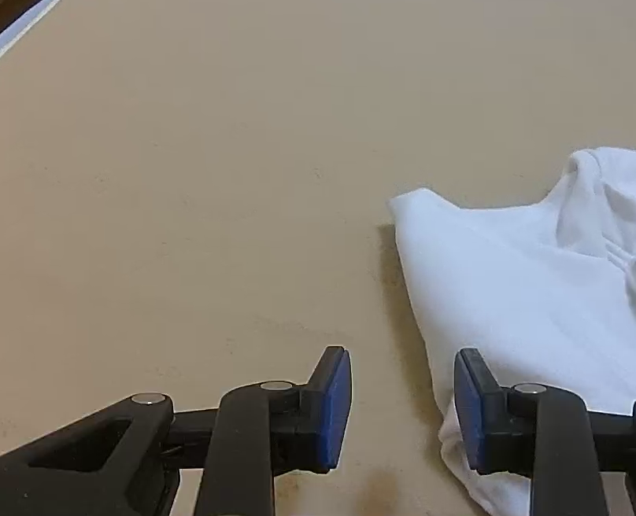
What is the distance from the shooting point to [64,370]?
0.226m

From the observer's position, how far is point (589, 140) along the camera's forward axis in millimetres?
362

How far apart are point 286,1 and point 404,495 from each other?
38.1 centimetres

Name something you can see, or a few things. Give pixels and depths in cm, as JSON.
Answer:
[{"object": "white garment", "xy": [549, 293], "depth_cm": 23.3}]

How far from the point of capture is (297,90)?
36.3cm

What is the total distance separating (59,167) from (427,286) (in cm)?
20.8

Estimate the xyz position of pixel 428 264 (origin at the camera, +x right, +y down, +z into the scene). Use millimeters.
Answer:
(45, 3, 241)

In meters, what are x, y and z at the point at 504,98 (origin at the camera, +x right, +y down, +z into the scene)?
(0.127, -0.110, 0.381)

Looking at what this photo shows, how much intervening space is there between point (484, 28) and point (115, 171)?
1.042 feet

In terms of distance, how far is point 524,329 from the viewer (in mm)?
215

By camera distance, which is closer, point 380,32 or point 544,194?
point 544,194

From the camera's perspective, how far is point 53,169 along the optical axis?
300 millimetres

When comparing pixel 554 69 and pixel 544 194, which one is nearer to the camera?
pixel 544 194

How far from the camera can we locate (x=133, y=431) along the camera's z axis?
89 mm

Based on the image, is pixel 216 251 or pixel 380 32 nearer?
pixel 216 251

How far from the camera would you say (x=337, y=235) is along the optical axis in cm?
28.6

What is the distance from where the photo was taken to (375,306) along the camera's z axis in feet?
0.856

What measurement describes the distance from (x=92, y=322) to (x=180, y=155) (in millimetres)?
113
